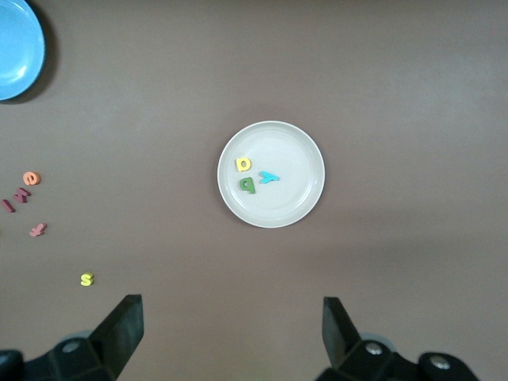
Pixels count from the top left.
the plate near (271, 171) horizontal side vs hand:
Right.
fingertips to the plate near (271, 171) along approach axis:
43.1 centimeters.
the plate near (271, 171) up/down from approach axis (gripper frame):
5.0 centimeters up.
